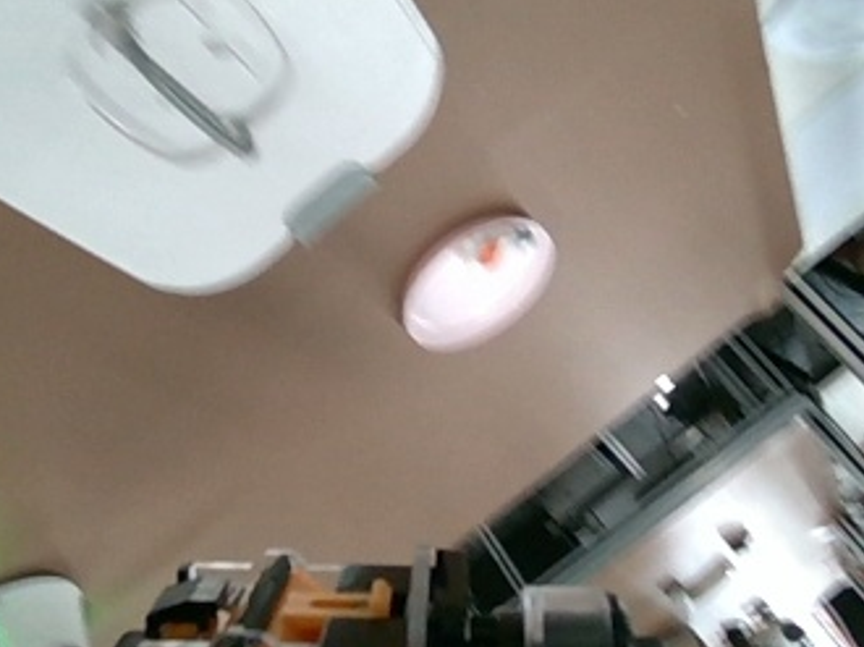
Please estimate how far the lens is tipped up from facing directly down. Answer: 58°
